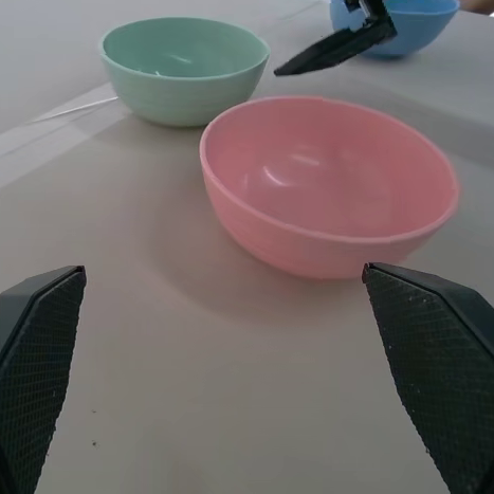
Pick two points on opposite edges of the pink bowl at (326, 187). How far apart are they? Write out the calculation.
True size ≈ 12.7 cm
Edges: (205, 187), (458, 187)
Size in pixels = 458 - 205 = 253 px
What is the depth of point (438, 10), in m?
0.46
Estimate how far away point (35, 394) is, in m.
0.07
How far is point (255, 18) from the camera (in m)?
0.53
